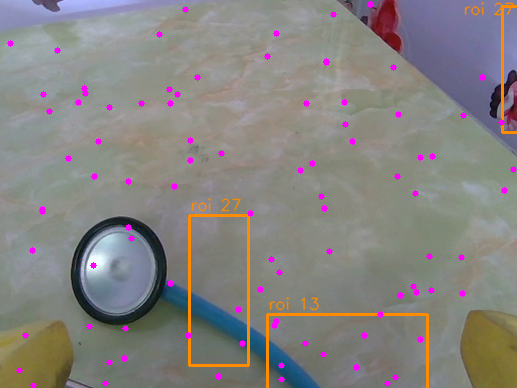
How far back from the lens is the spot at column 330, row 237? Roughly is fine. 0.20 m
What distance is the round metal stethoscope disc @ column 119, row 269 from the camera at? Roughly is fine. 0.17 m
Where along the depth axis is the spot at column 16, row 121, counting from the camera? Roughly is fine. 0.26 m
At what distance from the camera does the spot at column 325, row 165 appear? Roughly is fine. 0.24 m
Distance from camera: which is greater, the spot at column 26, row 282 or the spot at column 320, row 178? The spot at column 320, row 178
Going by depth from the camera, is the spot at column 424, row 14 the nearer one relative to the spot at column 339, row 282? No
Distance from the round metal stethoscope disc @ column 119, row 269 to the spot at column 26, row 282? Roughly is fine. 0.05 m
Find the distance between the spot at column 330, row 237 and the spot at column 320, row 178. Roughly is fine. 0.04 m
